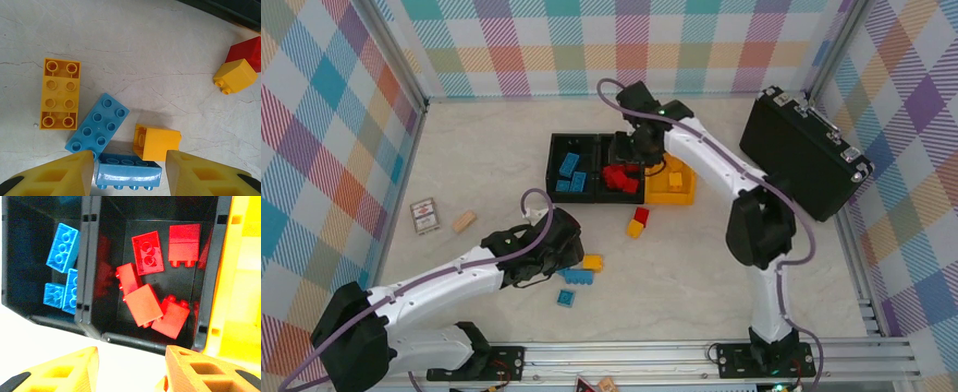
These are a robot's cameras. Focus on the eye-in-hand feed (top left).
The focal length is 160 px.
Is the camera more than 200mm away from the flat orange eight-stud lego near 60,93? no
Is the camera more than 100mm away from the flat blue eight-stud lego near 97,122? yes
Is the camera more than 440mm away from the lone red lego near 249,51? no
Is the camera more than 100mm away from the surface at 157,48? yes
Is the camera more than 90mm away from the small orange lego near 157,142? yes
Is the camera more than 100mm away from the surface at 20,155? yes
